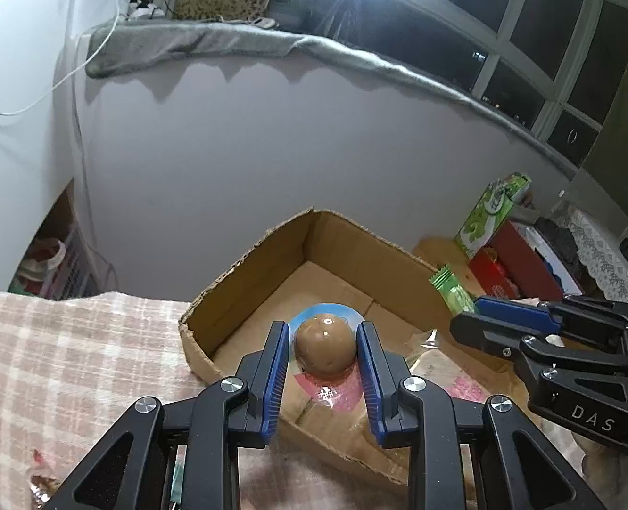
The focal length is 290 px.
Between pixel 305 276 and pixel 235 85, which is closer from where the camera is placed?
pixel 305 276

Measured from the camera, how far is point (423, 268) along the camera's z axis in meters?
0.24

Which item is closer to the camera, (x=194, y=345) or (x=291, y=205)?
(x=194, y=345)

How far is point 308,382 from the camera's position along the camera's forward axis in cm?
10.9

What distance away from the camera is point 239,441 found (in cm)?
6.5

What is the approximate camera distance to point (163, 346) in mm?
192

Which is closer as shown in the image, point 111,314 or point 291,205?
point 111,314

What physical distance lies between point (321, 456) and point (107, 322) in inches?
7.38

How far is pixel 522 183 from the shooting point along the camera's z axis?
2.244ft

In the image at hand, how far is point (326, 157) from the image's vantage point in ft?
1.97

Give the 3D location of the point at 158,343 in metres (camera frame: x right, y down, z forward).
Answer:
(-0.120, 0.067, 0.192)

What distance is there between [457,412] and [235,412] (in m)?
0.06

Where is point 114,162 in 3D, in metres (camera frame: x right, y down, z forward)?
(-0.426, -0.196, 0.490)

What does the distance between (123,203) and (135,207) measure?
0.107 feet

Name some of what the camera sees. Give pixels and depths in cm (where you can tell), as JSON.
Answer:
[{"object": "green carton", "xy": [494, 213], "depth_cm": 73.9}, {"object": "brown ball snack", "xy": [325, 344], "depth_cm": 10.7}, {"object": "pink checked cloth", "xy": [46, 357]}, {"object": "open cardboard box", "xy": [244, 267], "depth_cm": 19.5}]

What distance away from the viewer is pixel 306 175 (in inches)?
24.55

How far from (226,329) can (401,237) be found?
0.72 meters

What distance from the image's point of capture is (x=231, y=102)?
476 mm
